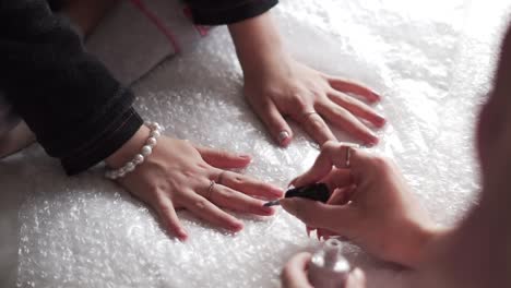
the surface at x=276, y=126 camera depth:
110.1 centimetres
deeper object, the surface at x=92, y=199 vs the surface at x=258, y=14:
the surface at x=258, y=14
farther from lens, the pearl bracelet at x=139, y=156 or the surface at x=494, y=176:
the pearl bracelet at x=139, y=156
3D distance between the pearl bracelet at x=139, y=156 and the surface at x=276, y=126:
14.8 centimetres
